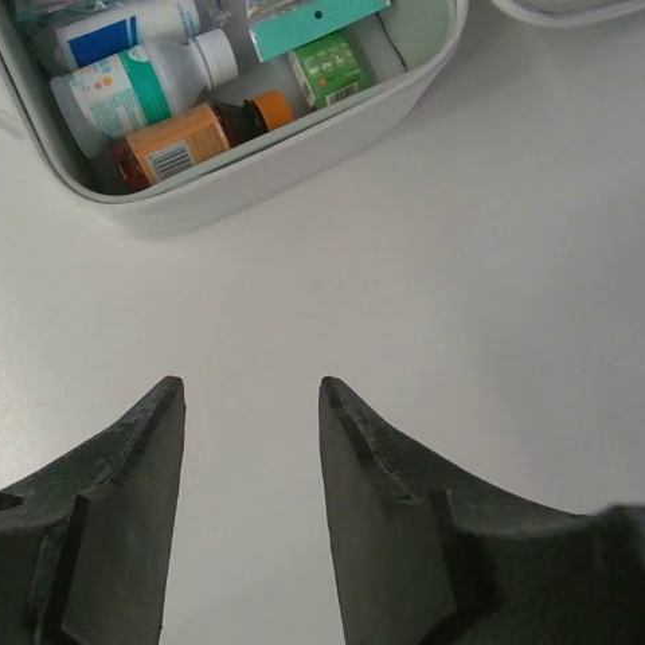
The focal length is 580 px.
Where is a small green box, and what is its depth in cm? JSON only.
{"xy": [325, 66], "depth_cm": 33.2}
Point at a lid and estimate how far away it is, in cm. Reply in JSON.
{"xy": [215, 47], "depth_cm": 31.9}
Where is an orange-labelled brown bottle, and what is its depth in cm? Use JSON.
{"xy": [159, 151], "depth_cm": 30.3}
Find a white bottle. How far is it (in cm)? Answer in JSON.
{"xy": [144, 83], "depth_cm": 30.7}
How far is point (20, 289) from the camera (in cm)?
35.0
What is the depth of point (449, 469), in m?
0.089
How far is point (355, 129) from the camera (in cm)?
31.0
